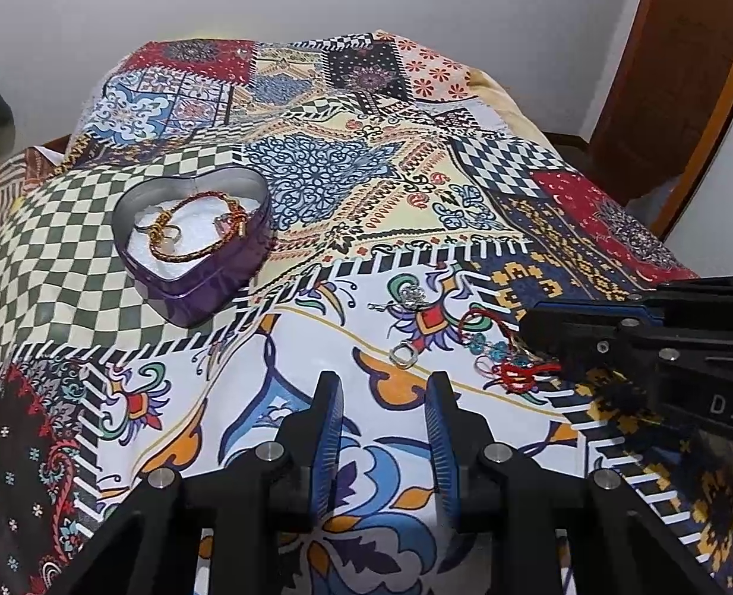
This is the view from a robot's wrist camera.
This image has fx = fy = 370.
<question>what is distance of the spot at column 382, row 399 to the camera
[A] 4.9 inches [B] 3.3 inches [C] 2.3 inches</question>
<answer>A</answer>
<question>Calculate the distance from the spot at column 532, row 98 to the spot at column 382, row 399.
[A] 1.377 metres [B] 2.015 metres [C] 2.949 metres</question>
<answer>B</answer>
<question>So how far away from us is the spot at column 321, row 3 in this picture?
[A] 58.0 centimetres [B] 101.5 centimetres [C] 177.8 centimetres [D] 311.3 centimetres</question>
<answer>B</answer>
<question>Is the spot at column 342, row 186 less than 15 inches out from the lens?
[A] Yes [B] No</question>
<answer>A</answer>
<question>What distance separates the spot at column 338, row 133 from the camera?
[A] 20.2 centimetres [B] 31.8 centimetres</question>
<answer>B</answer>
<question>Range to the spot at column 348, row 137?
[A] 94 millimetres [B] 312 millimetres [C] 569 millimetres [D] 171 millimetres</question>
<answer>B</answer>
